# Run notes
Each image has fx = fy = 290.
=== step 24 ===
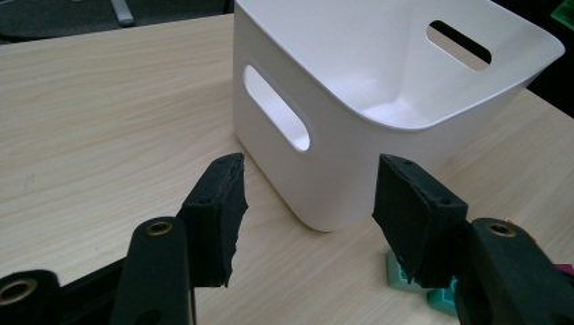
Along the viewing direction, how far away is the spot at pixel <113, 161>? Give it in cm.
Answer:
27.5 cm
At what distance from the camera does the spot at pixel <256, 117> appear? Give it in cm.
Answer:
24.4 cm
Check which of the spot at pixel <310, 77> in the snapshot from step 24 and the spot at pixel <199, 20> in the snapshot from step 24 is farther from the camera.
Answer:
the spot at pixel <199, 20> in the snapshot from step 24
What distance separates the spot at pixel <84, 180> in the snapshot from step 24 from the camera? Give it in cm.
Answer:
25.9 cm
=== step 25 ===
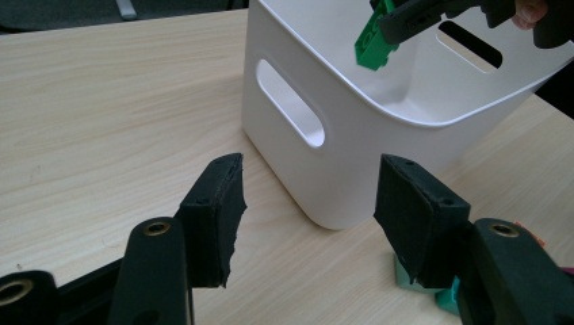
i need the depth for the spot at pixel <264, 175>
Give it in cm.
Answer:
28.8 cm
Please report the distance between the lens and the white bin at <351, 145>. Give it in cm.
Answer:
17.3 cm
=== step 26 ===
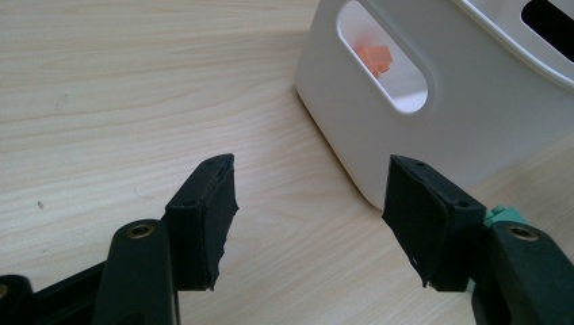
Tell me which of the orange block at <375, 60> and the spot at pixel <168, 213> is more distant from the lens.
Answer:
the orange block at <375, 60>
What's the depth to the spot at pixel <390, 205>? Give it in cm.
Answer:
10.0 cm
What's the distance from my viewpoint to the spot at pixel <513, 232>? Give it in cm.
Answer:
6.6 cm
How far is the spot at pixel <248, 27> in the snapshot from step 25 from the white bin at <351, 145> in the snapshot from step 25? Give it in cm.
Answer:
12.3 cm
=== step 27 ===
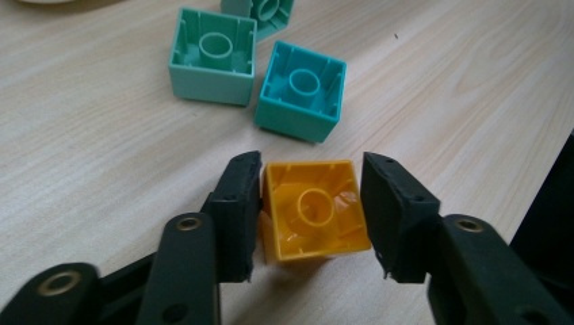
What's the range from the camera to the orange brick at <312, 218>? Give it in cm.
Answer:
9.7 cm
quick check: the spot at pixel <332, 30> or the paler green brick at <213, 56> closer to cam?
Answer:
the paler green brick at <213, 56>
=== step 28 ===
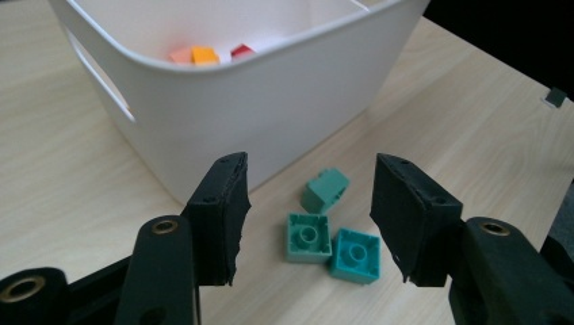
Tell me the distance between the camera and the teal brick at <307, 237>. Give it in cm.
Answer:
22.8 cm
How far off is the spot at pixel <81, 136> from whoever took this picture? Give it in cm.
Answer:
26.2 cm
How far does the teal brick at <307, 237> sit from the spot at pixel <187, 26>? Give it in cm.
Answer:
23.6 cm
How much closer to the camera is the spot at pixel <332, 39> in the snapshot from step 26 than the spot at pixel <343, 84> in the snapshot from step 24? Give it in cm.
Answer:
19.0 cm
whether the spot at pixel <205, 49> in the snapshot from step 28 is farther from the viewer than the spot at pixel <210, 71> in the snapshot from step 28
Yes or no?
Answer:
yes
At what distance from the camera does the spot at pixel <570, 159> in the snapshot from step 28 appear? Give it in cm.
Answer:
34.8 cm
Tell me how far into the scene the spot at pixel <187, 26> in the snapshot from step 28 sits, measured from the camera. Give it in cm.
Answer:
29.3 cm
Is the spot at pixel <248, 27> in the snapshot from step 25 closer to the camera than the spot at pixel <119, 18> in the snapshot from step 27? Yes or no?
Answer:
no
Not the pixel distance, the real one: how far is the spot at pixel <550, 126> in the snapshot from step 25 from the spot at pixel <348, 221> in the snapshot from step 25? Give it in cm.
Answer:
42.8 cm
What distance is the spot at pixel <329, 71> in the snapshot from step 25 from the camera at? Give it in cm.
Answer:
16.1 cm
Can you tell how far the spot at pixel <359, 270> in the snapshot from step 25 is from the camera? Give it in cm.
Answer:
24.8 cm
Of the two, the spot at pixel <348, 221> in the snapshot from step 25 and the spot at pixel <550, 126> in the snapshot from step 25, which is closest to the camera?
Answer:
the spot at pixel <348, 221> in the snapshot from step 25
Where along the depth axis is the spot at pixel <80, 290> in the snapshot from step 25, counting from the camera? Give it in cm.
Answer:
6.1 cm
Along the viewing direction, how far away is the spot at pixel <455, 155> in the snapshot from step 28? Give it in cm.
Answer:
32.1 cm
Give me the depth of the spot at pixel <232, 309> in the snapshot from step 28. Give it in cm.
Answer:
20.0 cm
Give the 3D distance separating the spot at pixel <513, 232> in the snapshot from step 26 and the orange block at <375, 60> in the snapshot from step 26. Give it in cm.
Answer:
26.3 cm
